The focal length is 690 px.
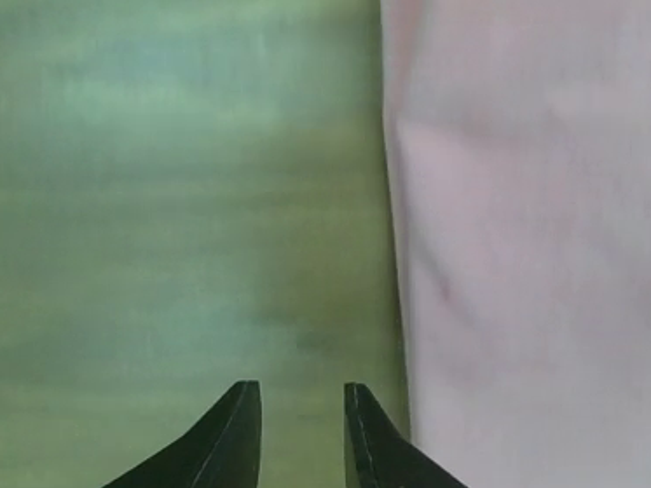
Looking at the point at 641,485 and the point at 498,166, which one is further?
the point at 641,485

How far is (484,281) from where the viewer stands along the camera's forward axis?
0.173 metres

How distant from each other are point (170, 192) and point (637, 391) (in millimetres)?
133

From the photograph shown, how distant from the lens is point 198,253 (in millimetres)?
174

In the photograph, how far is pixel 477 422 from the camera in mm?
184

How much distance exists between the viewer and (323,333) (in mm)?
179

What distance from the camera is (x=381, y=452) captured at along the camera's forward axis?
0.324ft

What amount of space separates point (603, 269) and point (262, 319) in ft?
0.286

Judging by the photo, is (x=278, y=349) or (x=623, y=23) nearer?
(x=623, y=23)

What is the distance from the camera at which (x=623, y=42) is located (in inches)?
6.10

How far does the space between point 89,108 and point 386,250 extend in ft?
0.258

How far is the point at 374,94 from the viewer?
0.161 metres

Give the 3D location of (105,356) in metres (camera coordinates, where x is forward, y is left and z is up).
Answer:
(0.184, 0.060, -0.031)

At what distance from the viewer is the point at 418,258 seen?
172mm

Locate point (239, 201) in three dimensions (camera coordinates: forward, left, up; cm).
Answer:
(17.0, 2.1, 1.0)

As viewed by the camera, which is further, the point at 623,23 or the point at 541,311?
the point at 541,311

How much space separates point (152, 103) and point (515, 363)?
0.112m

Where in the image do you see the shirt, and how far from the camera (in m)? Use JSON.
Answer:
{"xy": [639, 232], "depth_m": 0.167}
